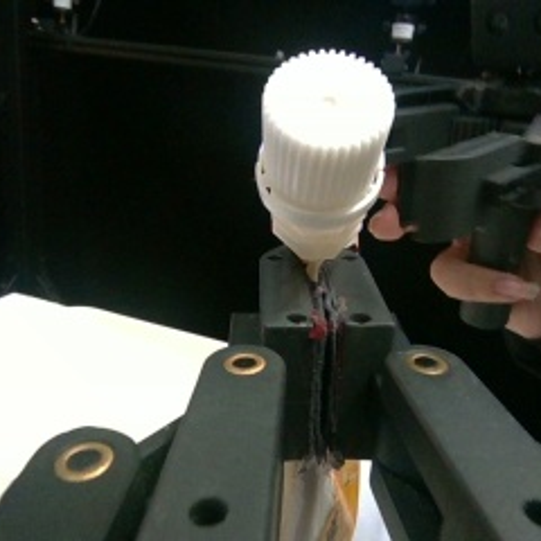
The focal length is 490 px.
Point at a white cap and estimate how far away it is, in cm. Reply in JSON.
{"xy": [330, 95], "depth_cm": 8.0}
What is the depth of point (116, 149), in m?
1.165
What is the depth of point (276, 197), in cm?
9.0
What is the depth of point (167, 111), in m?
1.081
